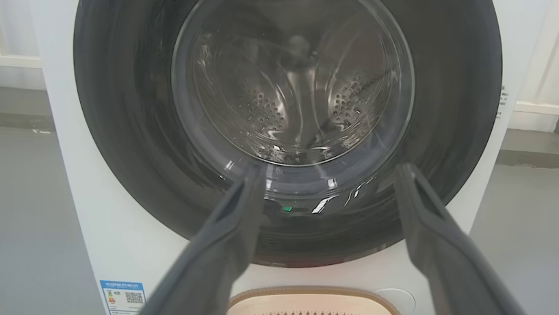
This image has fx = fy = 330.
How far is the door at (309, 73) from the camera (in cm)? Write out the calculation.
True size ≈ 47.1 cm
Edge pixels: (75, 73), (501, 73)
Apparent size = 501 − 75 = 426 px
Depth = focal length × true size ÷ apparent size = 330 × 47.1 ÷ 426 = 36.5 cm
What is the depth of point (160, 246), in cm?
49.7
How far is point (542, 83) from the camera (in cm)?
143.4
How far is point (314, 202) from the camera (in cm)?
46.9
